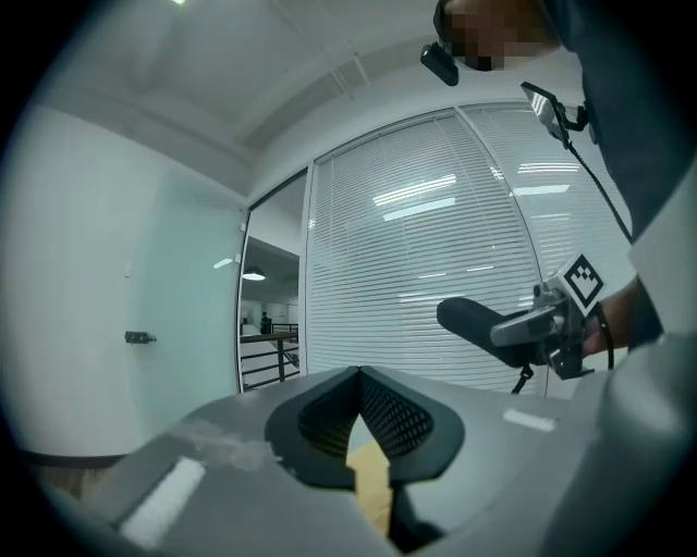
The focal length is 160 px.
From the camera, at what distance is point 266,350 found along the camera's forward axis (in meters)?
1.740

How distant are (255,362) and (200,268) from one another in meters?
1.171

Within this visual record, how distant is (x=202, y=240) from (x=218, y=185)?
0.617 m

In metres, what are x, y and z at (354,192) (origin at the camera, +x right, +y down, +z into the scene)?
(0.026, -0.526, 0.913)

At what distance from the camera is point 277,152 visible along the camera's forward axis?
1.436m

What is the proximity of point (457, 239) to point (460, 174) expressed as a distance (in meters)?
0.355

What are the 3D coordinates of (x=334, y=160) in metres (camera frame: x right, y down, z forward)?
(-0.112, -0.878, 1.049)

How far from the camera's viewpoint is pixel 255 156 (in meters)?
1.699

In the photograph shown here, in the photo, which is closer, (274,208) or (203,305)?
(203,305)

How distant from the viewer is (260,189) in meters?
1.403

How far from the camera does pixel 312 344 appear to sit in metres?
0.851

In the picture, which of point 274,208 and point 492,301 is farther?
point 274,208

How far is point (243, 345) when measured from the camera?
149.9 cm

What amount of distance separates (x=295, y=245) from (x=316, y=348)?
178.9cm

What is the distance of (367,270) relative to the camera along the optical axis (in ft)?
2.601

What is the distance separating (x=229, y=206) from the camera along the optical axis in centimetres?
133.5

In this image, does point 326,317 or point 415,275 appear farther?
point 326,317
